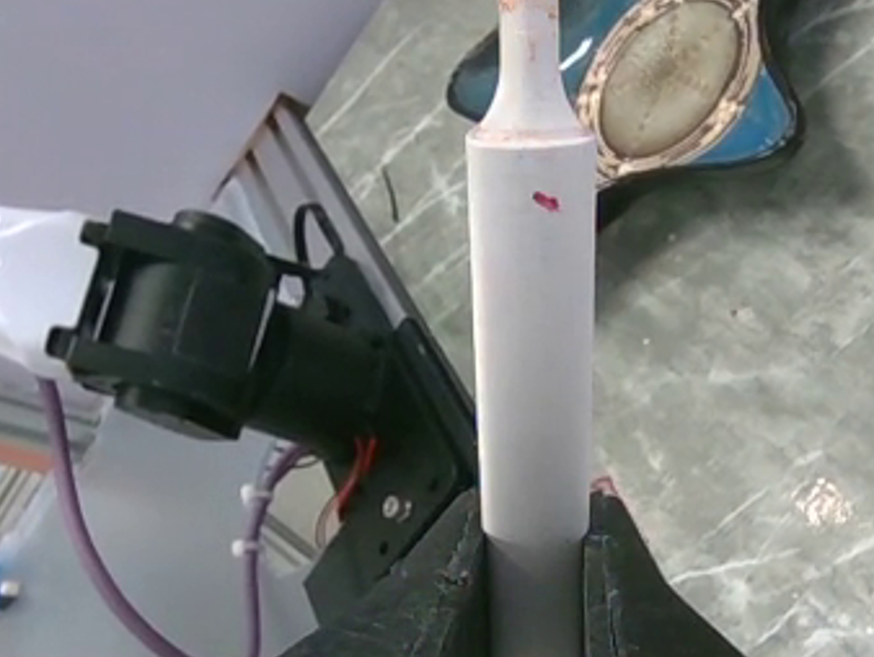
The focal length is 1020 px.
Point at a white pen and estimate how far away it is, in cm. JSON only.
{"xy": [531, 153], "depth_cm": 9.7}
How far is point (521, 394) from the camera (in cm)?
11.2
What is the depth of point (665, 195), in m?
0.422
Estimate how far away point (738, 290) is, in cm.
38.0
